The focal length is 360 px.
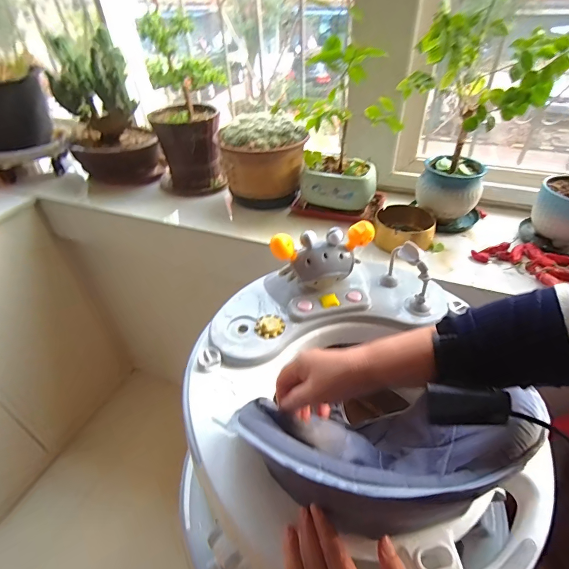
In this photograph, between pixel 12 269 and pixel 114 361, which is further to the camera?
pixel 114 361

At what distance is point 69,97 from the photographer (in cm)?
106.8

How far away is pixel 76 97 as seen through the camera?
42.44 inches

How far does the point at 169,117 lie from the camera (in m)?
1.068

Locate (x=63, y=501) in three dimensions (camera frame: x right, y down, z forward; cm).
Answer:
(-88.7, 87.2, 145.1)

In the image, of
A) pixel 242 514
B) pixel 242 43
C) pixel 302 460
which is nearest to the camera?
pixel 302 460

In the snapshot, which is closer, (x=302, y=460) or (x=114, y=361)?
(x=302, y=460)

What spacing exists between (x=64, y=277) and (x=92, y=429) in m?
0.729

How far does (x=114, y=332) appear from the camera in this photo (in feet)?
5.363

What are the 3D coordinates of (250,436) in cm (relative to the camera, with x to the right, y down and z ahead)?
(-3.6, 16.2, 38.4)

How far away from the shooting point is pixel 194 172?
109.2cm

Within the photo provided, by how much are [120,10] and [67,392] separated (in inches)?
56.73

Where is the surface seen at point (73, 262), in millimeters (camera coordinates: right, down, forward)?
(-787, -81, 1350)

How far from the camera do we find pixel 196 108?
107.0cm

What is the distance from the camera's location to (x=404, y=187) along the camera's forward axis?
103.1cm

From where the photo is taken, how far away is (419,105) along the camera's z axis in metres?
0.965

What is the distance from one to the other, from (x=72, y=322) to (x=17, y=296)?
0.257 m

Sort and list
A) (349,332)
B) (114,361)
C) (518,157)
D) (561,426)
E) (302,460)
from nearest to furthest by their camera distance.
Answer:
1. (302,460)
2. (349,332)
3. (561,426)
4. (518,157)
5. (114,361)

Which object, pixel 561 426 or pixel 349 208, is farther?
pixel 349 208

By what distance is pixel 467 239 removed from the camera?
35.10 inches

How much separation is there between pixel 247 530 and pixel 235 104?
122.8 cm

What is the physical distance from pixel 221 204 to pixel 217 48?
48.8 centimetres

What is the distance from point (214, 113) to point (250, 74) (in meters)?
0.227
